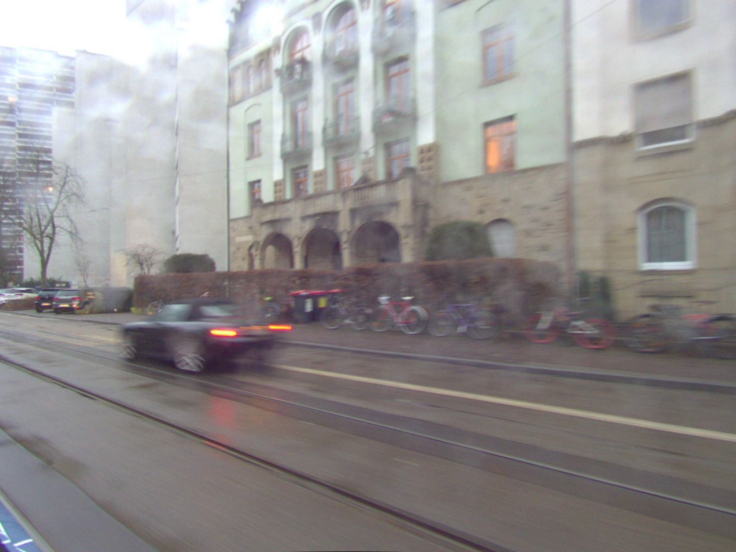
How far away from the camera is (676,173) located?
1390 cm

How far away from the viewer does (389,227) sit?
19675 mm

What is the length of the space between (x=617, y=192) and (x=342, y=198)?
10.1m

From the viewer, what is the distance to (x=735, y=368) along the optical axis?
806 centimetres

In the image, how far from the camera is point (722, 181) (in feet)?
43.3

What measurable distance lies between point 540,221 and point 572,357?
27.8ft

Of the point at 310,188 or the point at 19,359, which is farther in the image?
the point at 310,188

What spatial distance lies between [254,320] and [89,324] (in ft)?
52.4

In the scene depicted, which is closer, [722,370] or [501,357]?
[722,370]

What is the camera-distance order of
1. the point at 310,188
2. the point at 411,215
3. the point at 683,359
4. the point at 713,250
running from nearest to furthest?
the point at 683,359 < the point at 713,250 < the point at 411,215 < the point at 310,188

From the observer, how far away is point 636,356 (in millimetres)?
8826

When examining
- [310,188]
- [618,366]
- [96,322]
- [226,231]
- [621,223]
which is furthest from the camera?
[226,231]

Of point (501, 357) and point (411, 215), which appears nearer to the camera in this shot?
point (501, 357)

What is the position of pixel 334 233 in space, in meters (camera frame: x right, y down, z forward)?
(-1.62, -1.94, 21.79)

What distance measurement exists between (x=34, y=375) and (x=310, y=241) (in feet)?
52.2

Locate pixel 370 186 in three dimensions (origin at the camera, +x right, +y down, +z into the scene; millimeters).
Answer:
(108, -3469, 18357)

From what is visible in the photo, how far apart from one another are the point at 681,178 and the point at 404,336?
31.0 feet

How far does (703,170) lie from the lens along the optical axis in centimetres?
1348

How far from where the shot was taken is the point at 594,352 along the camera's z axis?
30.0ft

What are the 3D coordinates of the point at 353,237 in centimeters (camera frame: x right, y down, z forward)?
(-64, -157, 1918)

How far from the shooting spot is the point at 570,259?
50.7 ft

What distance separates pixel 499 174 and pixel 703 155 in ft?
19.6

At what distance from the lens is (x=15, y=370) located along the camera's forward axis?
7.94 m
